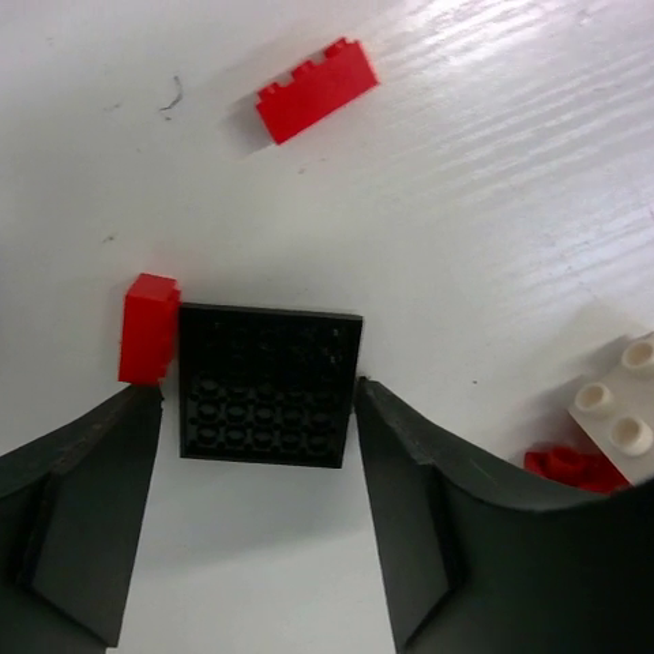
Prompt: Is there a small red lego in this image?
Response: yes

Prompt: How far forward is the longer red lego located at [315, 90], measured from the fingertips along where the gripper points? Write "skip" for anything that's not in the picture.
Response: 0.022 m

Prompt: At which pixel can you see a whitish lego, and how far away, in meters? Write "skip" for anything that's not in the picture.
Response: [643, 409], 0.131 m

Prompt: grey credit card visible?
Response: no

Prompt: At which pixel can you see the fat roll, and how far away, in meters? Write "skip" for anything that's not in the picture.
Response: skip

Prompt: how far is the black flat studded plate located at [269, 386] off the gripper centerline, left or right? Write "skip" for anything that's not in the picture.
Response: 0.004 m right

